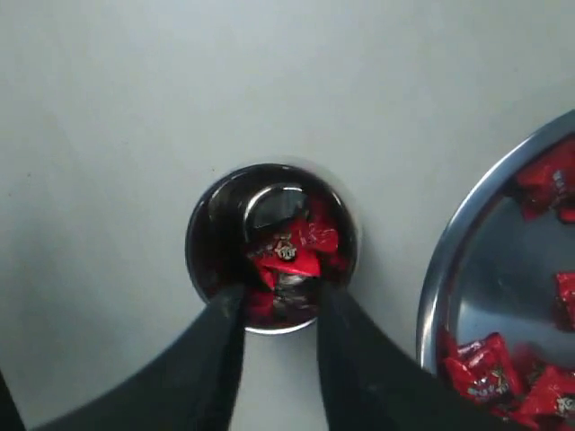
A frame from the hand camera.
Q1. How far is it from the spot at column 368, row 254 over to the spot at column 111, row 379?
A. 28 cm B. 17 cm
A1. B

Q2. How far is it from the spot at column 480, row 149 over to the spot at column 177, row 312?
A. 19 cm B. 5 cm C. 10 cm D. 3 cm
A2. A

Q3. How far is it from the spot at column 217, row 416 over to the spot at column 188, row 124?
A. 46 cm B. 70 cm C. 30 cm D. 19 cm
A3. D

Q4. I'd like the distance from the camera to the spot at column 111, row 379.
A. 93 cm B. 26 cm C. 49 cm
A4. B

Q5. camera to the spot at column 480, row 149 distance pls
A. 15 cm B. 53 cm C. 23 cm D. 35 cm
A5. C

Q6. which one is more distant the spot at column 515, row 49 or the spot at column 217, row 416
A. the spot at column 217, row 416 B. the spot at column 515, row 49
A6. B

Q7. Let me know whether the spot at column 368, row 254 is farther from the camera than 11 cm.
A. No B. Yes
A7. B

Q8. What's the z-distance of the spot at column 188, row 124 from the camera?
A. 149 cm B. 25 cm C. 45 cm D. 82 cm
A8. B

